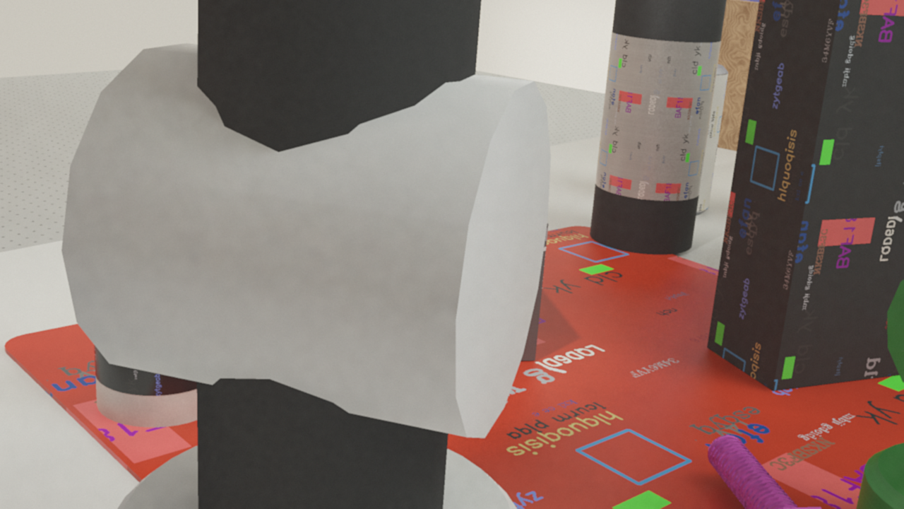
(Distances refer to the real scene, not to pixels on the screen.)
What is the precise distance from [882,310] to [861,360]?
1.11 inches

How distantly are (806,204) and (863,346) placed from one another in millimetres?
95

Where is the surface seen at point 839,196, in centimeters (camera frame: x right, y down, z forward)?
(18.8, -2.8, 50.4)

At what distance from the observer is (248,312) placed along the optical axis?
10.26 inches

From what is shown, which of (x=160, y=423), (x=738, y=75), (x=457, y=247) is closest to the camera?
(x=457, y=247)

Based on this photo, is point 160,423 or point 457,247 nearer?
point 457,247

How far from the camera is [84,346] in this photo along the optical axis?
1.723ft

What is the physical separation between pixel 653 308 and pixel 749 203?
11.9 cm

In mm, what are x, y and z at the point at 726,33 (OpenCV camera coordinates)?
(298, -240, 1126)

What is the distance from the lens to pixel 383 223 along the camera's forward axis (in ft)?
0.807

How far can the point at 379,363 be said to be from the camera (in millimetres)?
255

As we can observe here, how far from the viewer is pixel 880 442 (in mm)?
481

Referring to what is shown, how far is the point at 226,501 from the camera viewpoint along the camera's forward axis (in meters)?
0.296

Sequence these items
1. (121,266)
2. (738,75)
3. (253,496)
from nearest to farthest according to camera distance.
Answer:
1. (121,266)
2. (253,496)
3. (738,75)

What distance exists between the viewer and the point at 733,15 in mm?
1117

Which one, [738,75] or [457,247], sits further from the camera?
[738,75]

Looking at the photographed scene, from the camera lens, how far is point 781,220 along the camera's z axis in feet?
1.685

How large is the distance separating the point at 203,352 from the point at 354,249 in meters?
0.057

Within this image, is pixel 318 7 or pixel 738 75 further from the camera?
pixel 738 75

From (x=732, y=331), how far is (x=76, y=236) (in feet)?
1.249

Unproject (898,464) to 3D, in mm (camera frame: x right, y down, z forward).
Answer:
(166, 78, 386)

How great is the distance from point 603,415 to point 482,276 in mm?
247

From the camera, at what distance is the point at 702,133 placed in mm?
728
